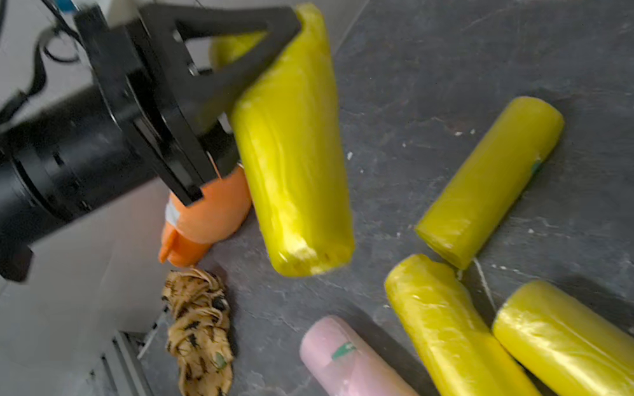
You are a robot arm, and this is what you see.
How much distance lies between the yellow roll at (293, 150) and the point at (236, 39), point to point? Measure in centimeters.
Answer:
Around 6.8 centimeters, point to point.
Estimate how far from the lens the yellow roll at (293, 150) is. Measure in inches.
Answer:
I'd say 7.9 inches.
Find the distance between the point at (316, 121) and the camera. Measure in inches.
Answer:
About 8.2 inches from the camera.
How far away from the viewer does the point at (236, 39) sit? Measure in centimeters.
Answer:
22.4 centimeters or so.
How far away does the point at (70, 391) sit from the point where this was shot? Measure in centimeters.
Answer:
The camera is 61.9 centimeters from the point at (70, 391).
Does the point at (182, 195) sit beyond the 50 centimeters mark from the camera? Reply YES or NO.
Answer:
NO
